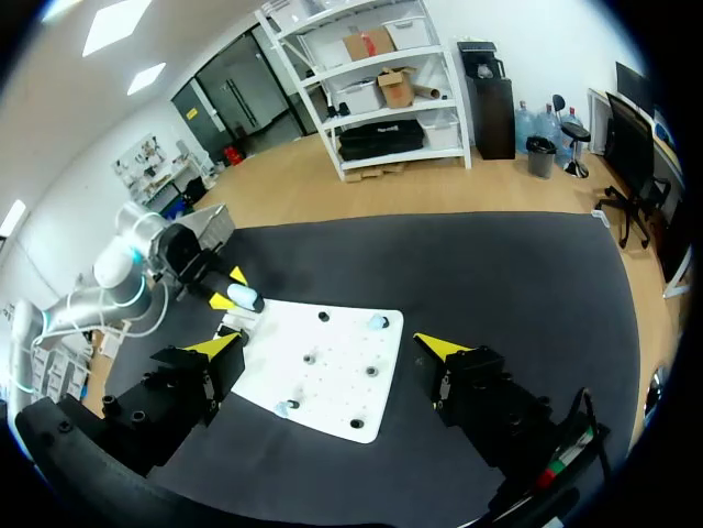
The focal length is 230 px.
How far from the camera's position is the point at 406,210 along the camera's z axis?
1526 millimetres

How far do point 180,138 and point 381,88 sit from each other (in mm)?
4282

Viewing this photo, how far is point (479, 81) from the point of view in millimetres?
1075

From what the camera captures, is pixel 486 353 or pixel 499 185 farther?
pixel 499 185

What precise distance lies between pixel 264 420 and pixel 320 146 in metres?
3.22

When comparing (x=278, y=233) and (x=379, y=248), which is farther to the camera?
(x=278, y=233)

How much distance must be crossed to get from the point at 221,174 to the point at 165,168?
4.284 feet

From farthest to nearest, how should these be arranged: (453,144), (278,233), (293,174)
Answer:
(293,174)
(453,144)
(278,233)

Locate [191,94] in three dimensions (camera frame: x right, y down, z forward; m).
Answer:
(-2.840, -3.188, 3.030)

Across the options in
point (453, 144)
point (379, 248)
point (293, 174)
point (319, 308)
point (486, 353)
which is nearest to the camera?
point (486, 353)

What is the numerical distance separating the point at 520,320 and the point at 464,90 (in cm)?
212.6

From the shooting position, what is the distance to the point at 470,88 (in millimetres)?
1271

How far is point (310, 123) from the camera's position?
3.38 meters

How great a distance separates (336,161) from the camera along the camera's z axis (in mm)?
1961

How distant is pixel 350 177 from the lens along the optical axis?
2023 mm

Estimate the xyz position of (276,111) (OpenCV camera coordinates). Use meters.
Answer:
(-1.027, -2.460, 3.289)

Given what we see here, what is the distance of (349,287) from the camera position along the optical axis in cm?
33.0

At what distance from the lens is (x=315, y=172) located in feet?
7.92

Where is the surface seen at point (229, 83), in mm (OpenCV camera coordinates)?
(-1871, -3018, 2866)

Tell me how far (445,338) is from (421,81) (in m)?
2.02

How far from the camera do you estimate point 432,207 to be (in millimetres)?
1459

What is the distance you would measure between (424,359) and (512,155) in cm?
213.5
